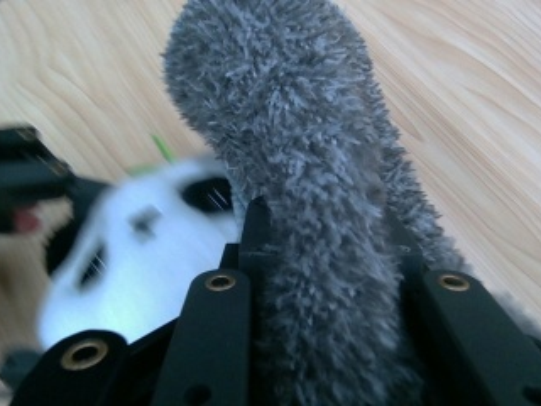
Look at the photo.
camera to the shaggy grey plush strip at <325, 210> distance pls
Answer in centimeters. ~7.8 centimeters.
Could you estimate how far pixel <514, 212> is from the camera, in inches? ~7.8 inches.
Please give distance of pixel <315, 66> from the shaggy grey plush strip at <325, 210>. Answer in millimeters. ~37 millimeters.
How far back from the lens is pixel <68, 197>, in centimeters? ~17.3 centimeters.
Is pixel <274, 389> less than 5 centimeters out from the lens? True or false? False.
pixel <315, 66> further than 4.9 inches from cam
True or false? False.
